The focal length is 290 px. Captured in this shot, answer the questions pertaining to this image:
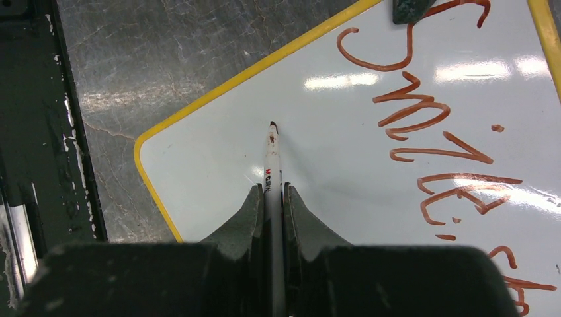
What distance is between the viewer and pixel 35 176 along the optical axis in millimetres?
247

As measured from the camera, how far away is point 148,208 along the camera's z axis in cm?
27.1

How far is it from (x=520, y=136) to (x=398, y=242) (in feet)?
0.289

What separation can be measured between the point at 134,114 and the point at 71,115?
5.2 cm

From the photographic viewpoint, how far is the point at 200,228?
0.239 metres

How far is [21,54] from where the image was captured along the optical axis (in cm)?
24.3

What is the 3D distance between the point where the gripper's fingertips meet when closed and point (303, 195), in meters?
0.051

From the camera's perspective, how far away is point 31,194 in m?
0.246

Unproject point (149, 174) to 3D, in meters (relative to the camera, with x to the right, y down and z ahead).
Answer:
(-0.109, 0.013, 0.240)

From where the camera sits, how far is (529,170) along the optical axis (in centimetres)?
14.5

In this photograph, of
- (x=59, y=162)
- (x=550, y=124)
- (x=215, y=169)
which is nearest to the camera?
(x=550, y=124)

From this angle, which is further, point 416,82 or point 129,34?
point 129,34

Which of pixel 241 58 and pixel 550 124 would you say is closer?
pixel 550 124

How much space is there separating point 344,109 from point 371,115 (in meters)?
0.016

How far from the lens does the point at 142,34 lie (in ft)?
0.880

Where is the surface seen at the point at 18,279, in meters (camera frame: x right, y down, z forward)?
(-0.223, 0.103, 0.243)

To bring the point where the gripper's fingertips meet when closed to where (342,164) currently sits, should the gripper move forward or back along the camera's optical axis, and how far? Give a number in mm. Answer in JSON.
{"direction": "forward", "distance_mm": 30}

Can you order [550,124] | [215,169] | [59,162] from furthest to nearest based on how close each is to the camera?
[59,162] → [215,169] → [550,124]

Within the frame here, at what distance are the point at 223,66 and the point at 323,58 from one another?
0.154 meters

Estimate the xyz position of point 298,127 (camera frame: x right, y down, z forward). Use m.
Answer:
(0.012, -0.021, 0.183)

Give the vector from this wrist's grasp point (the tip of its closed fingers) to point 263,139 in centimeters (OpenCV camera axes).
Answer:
(-0.9, -3.0, 4.5)

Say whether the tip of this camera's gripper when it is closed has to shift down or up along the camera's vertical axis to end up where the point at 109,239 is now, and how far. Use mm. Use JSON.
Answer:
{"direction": "down", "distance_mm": 57}

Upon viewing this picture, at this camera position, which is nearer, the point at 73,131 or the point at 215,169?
the point at 215,169

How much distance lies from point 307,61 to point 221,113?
69mm

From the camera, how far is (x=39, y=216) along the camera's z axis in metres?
0.249

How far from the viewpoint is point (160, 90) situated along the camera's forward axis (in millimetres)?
273

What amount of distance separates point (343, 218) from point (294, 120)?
7.3cm
